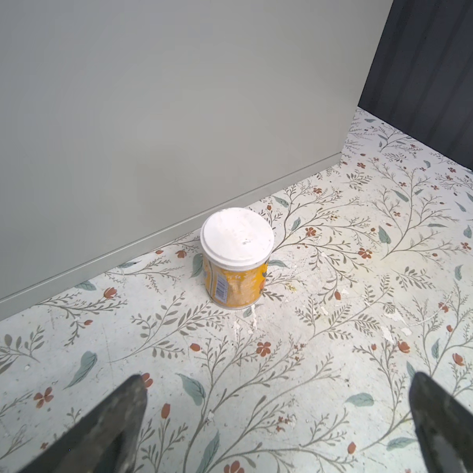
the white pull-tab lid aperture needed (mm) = 65
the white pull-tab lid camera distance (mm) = 238
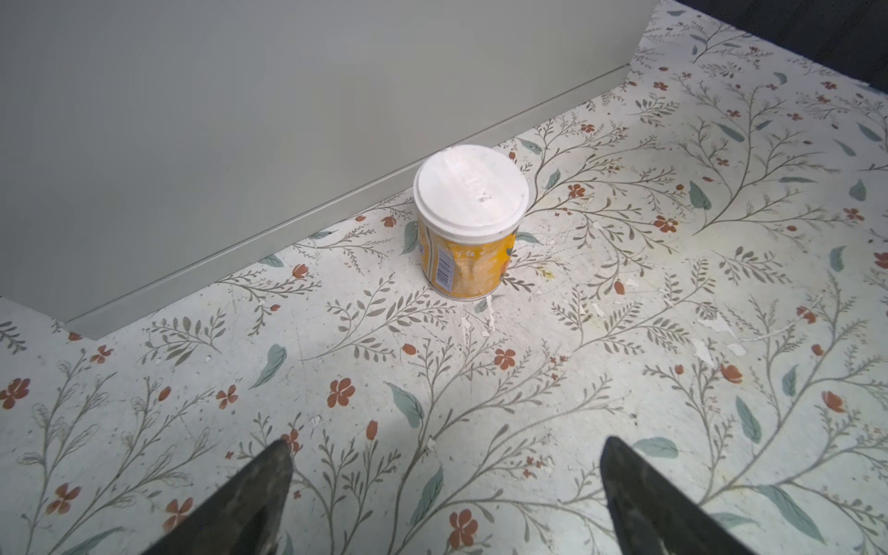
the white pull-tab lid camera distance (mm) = 174
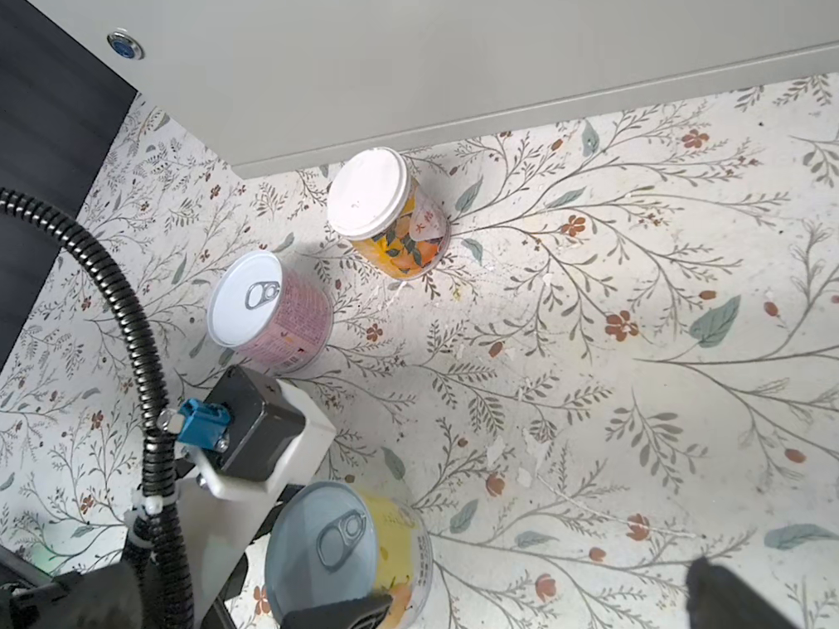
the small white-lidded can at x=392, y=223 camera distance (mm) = 374
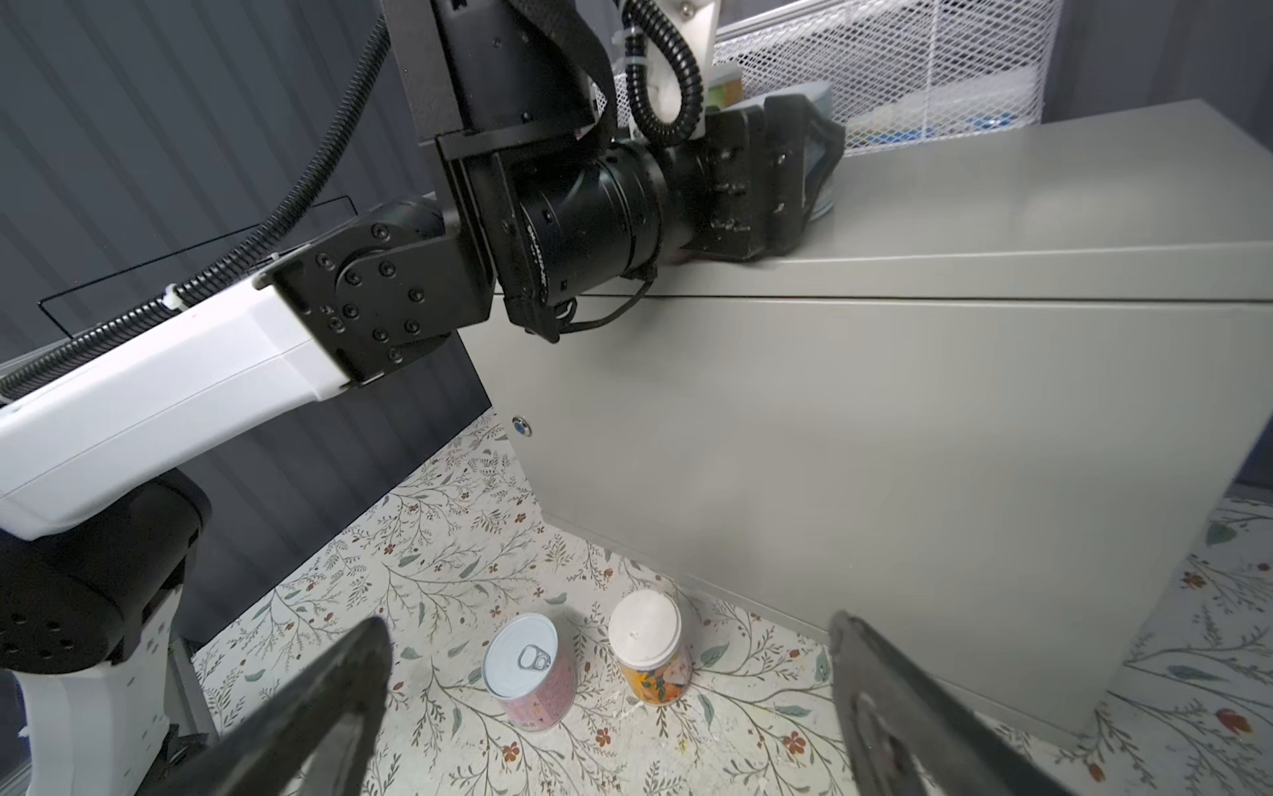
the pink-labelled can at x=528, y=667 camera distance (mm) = 409
